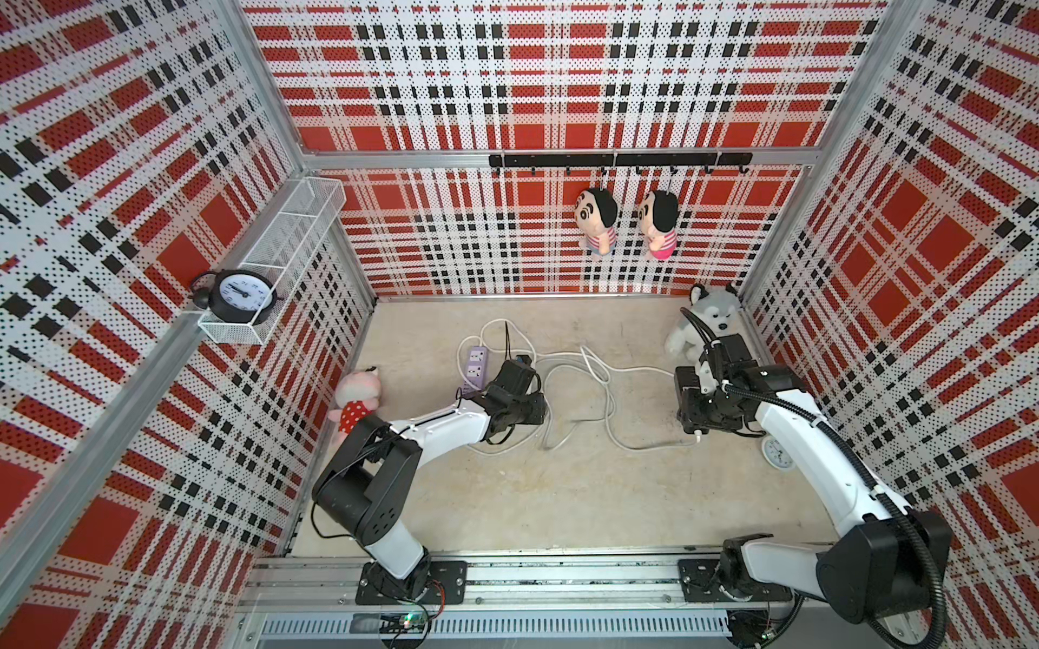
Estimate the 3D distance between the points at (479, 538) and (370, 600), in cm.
21.4
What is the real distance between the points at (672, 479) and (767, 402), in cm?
41.6
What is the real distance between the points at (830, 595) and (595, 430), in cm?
55.3
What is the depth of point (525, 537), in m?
0.801
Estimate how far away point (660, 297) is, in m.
1.291
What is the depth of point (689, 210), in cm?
105.8
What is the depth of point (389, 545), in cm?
55.0
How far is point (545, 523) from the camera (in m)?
0.827
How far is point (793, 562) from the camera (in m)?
0.535
